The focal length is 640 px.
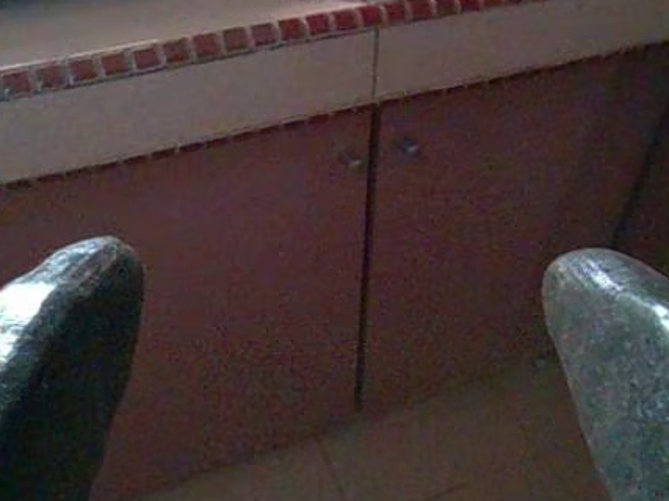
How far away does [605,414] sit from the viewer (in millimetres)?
84

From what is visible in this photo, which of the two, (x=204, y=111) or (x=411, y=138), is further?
(x=411, y=138)

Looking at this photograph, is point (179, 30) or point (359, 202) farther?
point (359, 202)

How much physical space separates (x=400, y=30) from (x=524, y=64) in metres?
0.13

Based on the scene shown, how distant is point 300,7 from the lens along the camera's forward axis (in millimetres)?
443

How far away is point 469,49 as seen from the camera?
495 mm

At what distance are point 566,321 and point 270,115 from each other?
38.9 cm

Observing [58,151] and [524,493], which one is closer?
[58,151]

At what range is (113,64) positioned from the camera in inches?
15.45

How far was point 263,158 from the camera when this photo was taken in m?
0.53

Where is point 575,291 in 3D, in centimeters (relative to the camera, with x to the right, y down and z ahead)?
(3.4, 0.6, 9.2)

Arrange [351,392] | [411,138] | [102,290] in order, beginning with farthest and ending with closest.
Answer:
1. [351,392]
2. [411,138]
3. [102,290]

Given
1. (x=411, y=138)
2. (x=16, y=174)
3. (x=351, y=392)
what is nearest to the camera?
(x=16, y=174)

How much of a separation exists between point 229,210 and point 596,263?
48.1 cm

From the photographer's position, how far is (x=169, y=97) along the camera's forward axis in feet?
1.37

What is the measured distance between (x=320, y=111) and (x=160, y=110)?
0.12m

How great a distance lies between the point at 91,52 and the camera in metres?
0.39

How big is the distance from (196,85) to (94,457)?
37.2 cm

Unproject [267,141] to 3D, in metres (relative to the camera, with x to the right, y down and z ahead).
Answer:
(-0.057, -0.091, 0.521)

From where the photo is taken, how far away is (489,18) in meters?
0.48

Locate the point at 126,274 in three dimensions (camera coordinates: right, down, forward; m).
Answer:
(-0.030, 0.003, 0.091)

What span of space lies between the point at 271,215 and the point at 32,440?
0.52 m

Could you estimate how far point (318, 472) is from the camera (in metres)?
0.88
